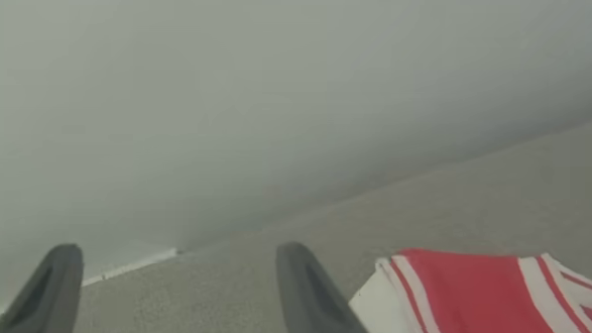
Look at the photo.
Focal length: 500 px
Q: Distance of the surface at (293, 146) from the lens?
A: 49.4 centimetres.
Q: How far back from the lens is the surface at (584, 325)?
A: It's roughly 28.1 centimetres from the lens.
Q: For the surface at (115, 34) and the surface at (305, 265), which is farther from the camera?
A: The surface at (115, 34), it's more distant.
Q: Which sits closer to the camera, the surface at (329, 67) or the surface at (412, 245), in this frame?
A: The surface at (412, 245) is in front.
